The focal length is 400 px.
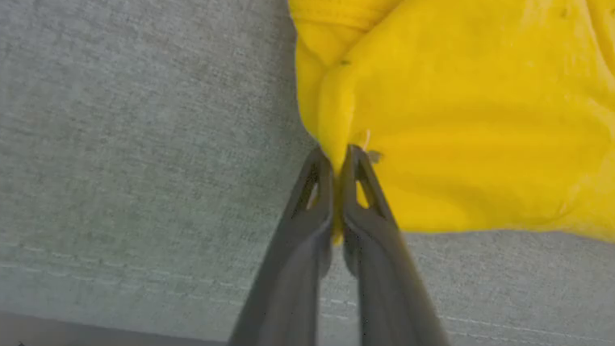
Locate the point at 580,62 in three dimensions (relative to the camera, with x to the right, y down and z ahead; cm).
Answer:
(9.2, -3.7, 12.4)

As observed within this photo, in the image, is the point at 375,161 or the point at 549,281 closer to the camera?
the point at 375,161

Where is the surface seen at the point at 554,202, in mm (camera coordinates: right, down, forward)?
(85, 10, 133)

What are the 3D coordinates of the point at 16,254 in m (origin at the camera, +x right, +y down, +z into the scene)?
(-0.076, 0.021, 0.106)

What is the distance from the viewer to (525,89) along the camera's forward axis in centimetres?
12.0

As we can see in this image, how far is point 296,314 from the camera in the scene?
6.6cm

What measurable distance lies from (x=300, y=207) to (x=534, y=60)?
0.091m

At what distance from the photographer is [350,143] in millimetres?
101

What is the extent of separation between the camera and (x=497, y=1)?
0.350 ft

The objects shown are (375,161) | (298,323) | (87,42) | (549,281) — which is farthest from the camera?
(549,281)

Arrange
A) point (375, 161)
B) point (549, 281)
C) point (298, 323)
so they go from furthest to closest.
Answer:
point (549, 281) → point (375, 161) → point (298, 323)

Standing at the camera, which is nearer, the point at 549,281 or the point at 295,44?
the point at 295,44

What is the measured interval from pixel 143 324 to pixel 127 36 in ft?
0.276

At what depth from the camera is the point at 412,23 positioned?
0.341 feet

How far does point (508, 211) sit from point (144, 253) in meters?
0.115

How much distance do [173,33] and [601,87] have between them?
0.467 feet

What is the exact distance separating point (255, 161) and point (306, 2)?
48mm

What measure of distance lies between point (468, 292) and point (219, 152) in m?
0.112

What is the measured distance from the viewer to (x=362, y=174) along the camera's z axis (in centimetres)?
9.5

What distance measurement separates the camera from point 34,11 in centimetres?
9.2

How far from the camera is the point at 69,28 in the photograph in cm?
9.6

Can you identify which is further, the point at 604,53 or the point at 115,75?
the point at 604,53

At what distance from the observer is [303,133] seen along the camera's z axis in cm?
12.0
